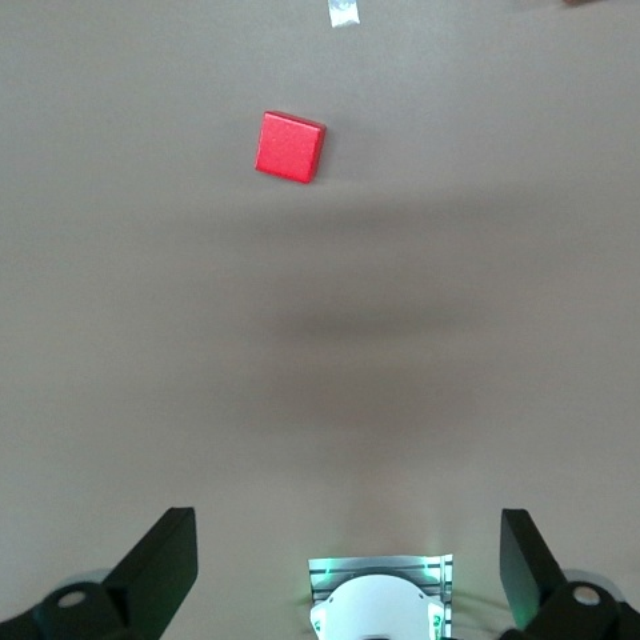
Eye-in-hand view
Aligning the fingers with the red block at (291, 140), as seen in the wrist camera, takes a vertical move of 8in up.
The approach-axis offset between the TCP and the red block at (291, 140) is 12in.
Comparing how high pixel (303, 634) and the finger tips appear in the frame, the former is lower.
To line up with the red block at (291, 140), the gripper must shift left.
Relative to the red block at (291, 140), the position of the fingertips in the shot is lower.
